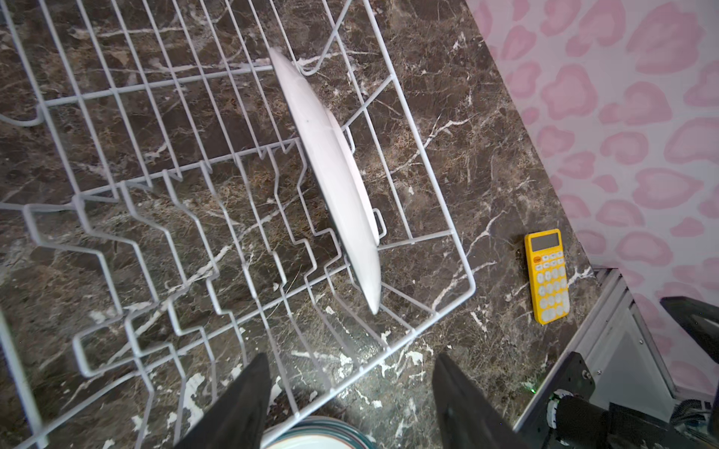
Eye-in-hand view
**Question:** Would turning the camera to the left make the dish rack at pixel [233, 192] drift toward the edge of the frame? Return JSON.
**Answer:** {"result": "no"}

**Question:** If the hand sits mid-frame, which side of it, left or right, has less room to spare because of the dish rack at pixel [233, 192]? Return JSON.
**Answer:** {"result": "left"}

